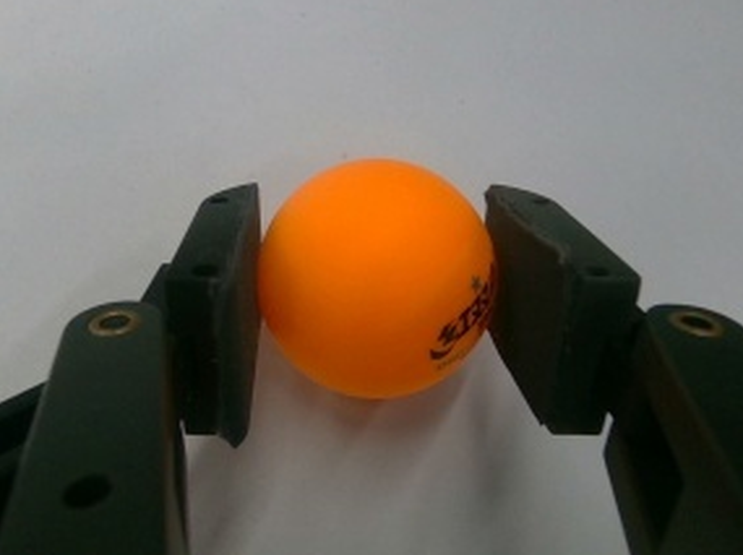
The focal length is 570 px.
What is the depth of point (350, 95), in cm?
14.8
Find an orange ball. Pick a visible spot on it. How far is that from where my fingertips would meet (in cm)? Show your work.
Where the fingertips would meet: at (361, 257), depth ~ 10.8 cm
Orange ball: at (376, 251), depth ~ 7.5 cm
Ahead = object depth - fingertip depth = 7.5 - 10.8 = -3.3 cm
Right of the fingertips ~ 0.1 cm
Down from the fingertips ~ 0.1 cm
Total distance = sqrt(ahead**2 + right**2 + down**2) = sqrt((-3.3)**2 + 0.1**2 + 0.1**2) = 3.3 cm
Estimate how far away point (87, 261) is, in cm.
11.7
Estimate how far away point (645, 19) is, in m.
0.180
